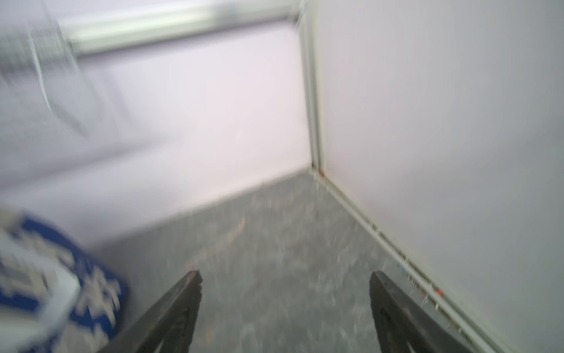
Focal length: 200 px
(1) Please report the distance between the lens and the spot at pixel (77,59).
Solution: Around 36.0 cm
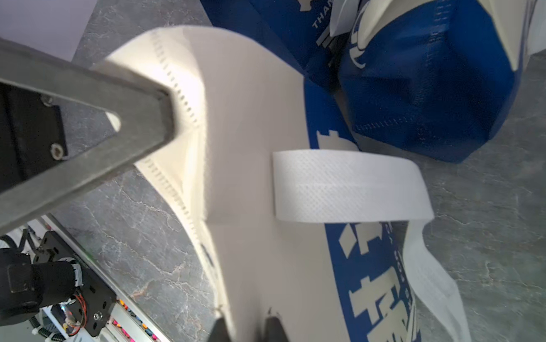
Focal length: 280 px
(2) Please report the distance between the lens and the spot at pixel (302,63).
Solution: Around 28.3 cm
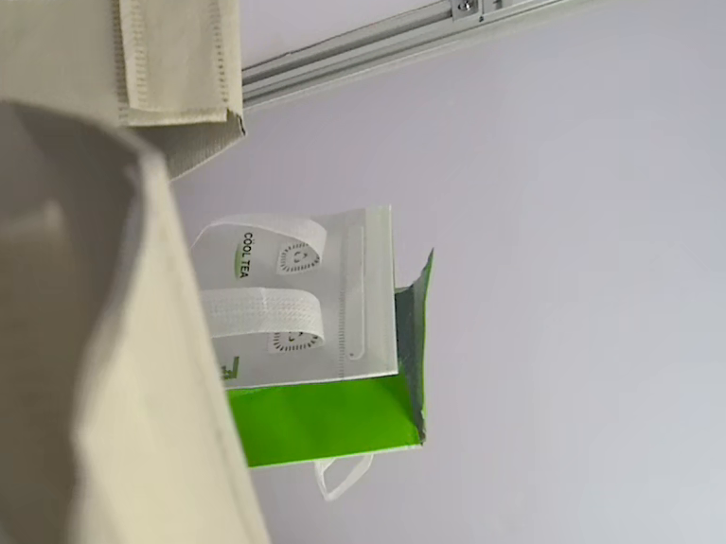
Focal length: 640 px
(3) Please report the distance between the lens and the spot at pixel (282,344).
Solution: Around 34.7 cm
